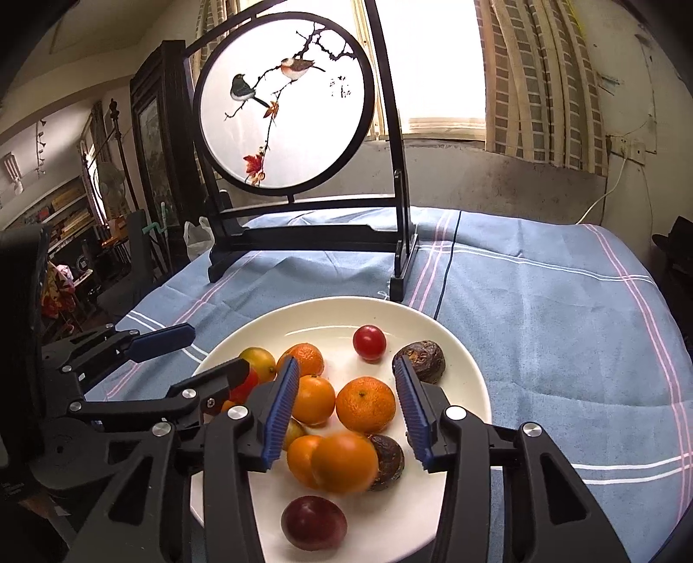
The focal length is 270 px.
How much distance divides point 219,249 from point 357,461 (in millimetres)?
457

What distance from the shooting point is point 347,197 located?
1.150 feet

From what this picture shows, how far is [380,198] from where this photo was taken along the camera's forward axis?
0.329 m

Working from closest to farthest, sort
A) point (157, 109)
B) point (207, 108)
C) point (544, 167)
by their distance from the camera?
point (207, 108) → point (544, 167) → point (157, 109)

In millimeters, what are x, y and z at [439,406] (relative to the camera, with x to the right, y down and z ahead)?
(32, 39, 85)

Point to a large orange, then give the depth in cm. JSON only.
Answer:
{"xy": [344, 462], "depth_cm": 11.3}

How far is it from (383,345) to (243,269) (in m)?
0.321

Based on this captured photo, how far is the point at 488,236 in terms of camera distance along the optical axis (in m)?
0.414

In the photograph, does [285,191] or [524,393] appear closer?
[524,393]

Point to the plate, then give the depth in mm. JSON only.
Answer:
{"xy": [458, 359], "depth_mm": 198}

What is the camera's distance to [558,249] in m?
0.348

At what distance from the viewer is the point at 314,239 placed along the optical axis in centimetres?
40.5

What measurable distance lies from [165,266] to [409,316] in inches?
79.98

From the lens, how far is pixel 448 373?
200mm

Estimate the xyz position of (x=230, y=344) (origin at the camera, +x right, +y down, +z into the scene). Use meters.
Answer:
(-0.121, 0.051, 0.253)

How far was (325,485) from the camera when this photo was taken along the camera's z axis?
113 millimetres

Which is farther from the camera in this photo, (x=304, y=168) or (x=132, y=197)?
(x=132, y=197)

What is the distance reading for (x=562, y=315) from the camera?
0.240 m

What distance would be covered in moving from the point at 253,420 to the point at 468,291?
0.302 metres
